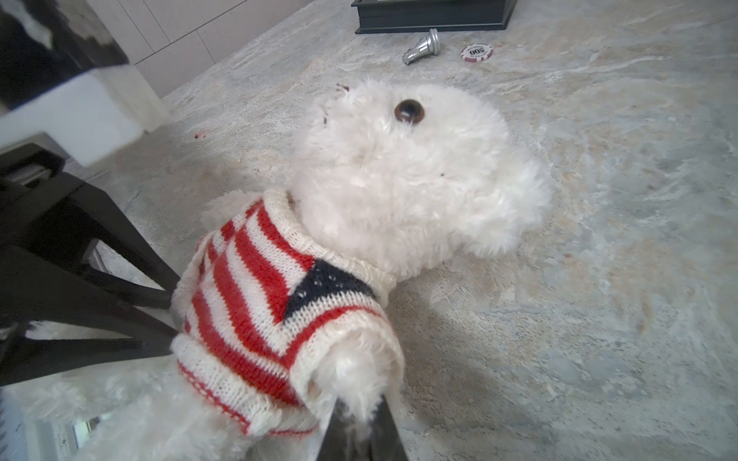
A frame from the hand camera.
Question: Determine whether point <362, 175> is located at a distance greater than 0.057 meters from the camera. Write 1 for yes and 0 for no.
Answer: 1

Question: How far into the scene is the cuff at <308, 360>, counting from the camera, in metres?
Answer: roughly 0.091 meters

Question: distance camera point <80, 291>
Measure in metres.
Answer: roughly 0.109 meters

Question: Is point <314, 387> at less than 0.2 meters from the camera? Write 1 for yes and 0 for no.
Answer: 1

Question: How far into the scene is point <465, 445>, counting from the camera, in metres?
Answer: roughly 0.149 meters

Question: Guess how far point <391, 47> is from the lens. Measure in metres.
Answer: roughly 0.417 meters

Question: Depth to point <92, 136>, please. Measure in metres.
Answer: roughly 0.087 meters

